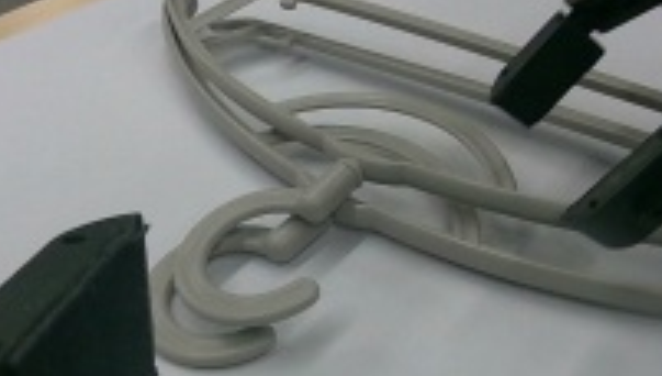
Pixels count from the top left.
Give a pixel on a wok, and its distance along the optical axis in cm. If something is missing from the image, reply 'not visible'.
not visible
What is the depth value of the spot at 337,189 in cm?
27.0
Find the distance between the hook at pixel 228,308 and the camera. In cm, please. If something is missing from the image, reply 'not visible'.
23.8
